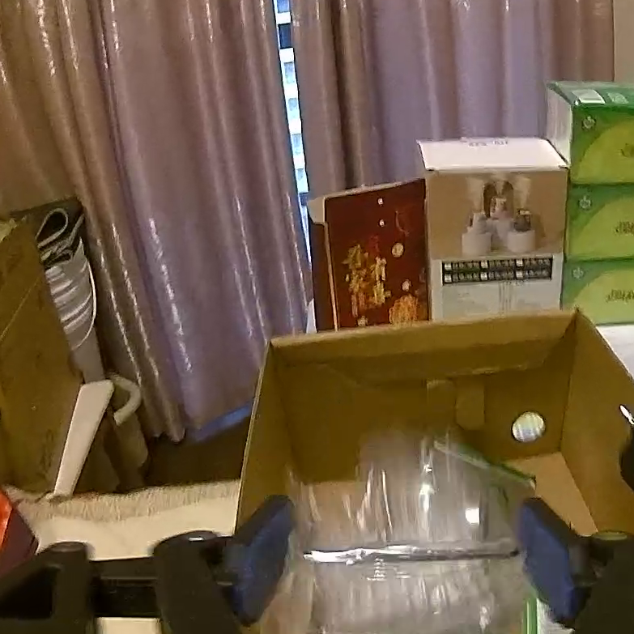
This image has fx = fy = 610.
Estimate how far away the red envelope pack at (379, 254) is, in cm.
56.7
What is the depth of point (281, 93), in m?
1.288
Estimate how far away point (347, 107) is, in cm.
131.9
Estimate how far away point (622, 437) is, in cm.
34.0
